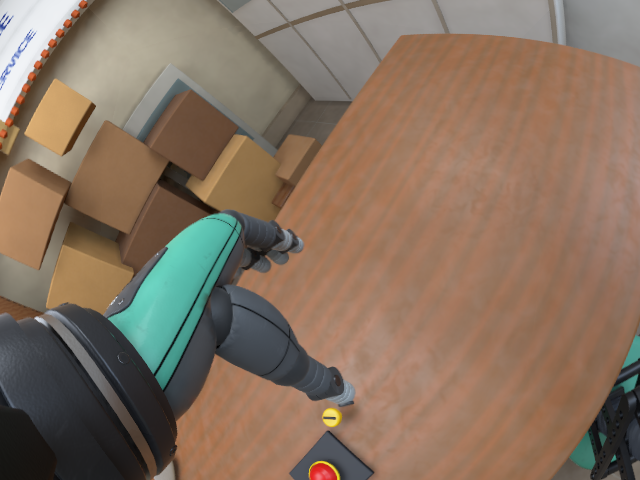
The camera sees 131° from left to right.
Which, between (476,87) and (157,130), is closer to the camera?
(476,87)

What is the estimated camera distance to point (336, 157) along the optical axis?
0.711 meters

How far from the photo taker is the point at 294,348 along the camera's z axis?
11.2 cm

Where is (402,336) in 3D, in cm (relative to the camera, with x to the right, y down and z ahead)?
(14.2, 16.7, 44.9)

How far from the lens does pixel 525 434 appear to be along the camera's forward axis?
10.41 inches

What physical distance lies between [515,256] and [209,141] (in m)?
1.789

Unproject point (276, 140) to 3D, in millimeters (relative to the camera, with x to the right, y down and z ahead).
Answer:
(-441, -1008, 2688)

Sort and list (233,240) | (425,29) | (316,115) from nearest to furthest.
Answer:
(233,240) < (425,29) < (316,115)

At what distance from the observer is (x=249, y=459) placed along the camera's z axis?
507 mm

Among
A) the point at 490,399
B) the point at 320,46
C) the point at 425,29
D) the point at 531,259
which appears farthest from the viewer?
the point at 320,46

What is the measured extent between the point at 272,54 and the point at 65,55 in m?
1.910

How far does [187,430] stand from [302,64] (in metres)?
2.569

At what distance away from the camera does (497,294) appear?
38.1 centimetres

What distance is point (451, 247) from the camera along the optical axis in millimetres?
457

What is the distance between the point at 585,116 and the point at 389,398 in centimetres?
68.5

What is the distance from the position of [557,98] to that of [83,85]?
8.739ft

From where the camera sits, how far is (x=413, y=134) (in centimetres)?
59.5

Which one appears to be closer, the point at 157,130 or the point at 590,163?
the point at 590,163

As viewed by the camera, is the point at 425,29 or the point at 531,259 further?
the point at 425,29

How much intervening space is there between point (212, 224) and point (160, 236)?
191.7 centimetres

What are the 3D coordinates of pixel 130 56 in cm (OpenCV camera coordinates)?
(-149.5, -144.8, 150.8)

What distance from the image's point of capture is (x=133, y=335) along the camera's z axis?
0.063 metres

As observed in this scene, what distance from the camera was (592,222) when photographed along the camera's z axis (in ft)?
1.015
